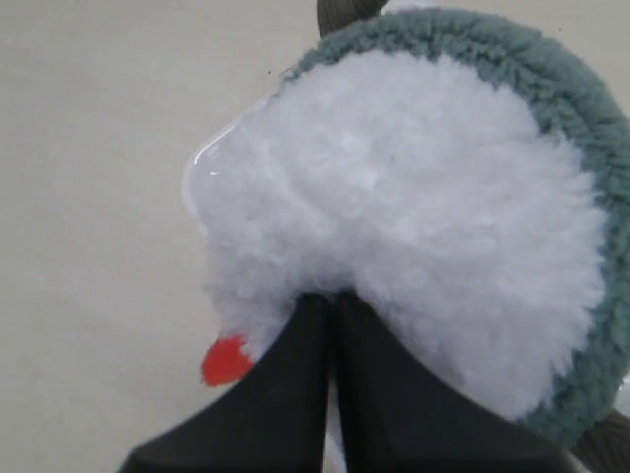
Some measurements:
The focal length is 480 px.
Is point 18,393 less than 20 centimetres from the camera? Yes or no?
No.
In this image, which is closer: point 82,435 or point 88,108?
Point 82,435.
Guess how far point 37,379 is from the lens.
31.3 centimetres.
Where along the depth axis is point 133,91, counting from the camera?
35.6 centimetres.
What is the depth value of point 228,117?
32.9 centimetres.
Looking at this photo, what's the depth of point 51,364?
31.4 centimetres.
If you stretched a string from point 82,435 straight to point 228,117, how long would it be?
21.8 centimetres.
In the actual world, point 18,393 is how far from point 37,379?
1.6 centimetres.
